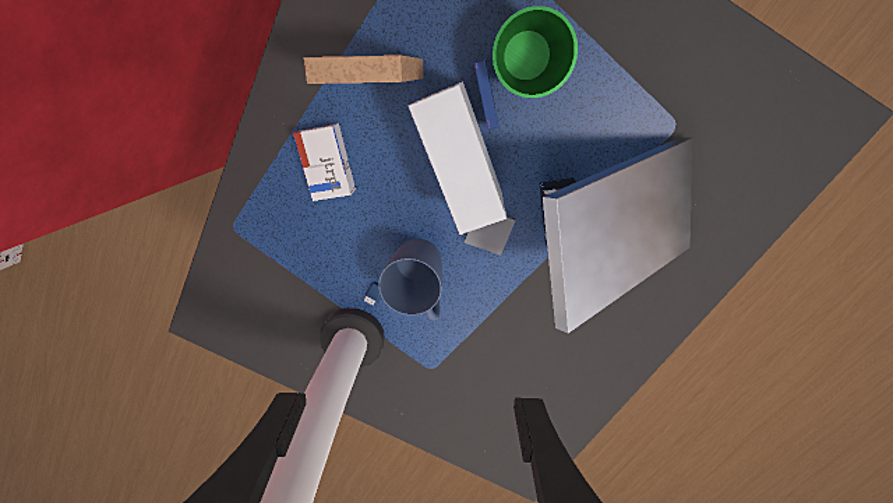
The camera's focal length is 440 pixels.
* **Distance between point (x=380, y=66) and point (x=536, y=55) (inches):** 8.1
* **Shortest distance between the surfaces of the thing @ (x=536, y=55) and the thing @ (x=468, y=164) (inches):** 1.4
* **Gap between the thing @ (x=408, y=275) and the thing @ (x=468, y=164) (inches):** 2.3
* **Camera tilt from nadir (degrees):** 23
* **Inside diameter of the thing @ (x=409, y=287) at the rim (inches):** 2.8
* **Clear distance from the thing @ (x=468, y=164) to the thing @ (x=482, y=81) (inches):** 0.4
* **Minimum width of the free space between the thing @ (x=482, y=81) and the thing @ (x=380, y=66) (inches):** 2.2
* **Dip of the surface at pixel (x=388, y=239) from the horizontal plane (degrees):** 0
